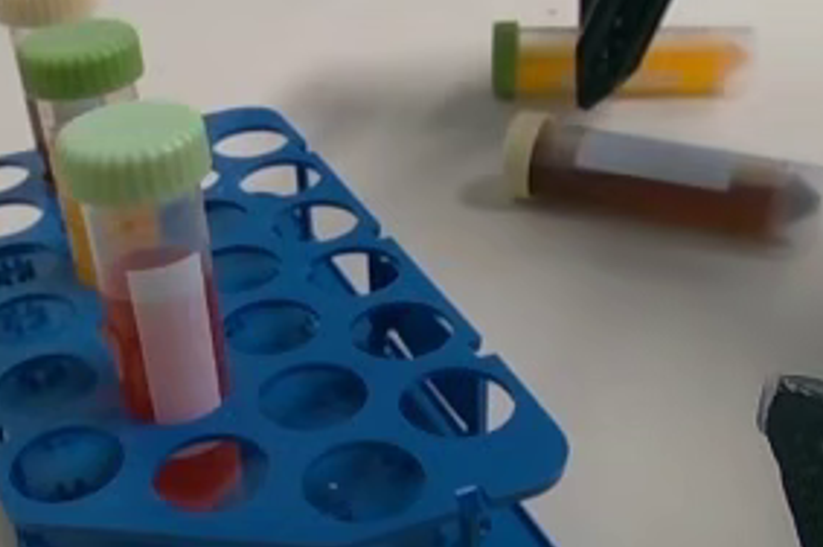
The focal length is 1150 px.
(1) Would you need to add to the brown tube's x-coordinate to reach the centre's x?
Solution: no
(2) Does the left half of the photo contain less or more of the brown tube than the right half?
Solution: less
